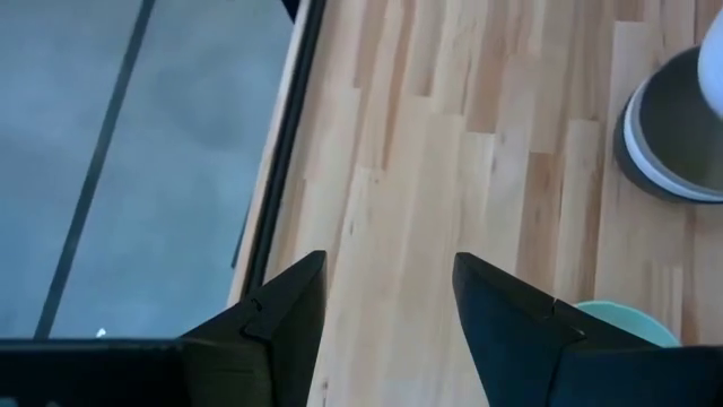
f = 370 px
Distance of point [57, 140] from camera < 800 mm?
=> No
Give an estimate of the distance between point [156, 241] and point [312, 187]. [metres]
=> Roughly 1.313 m
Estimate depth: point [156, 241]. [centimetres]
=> Roughly 153.6 cm
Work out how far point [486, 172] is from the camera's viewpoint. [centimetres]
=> Roughly 47.4 cm
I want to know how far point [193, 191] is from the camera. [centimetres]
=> Roughly 155.0 cm
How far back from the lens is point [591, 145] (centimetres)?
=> Roughly 45.7 cm
